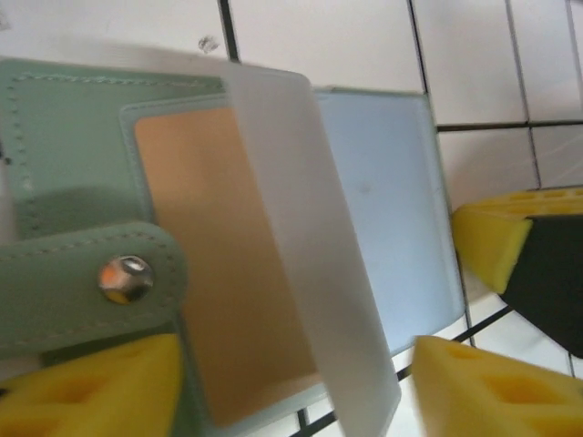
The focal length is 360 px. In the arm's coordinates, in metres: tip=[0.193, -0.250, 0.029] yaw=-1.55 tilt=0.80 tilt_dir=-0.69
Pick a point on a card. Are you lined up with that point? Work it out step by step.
Card: at (219, 263)
Spot straight below the gripper: (269, 342)
Offset right in the image ≈ -0.016 m
Offset up in the image ≈ 0.023 m
Image right, in the arm's axes = (cos(yaw), sin(yaw)) = (cos(-1.55), sin(-1.55)) = (0.021, -1.000)
Image up, in the arm's axes = (-sin(yaw), cos(yaw)) = (1.000, 0.021)
Move = offset right × image right + offset up × image up = -0.016 × (0.021, -1.000) + 0.023 × (1.000, 0.021) = (0.023, 0.016) m
Goal = tip + move = (0.193, -0.250) + (0.023, 0.016) = (0.216, -0.234) m
Length of the move = √(0.023² + 0.016²) = 0.028 m
Lined up (within 0.02 m)? 0.028 ≥ 0.02, so no
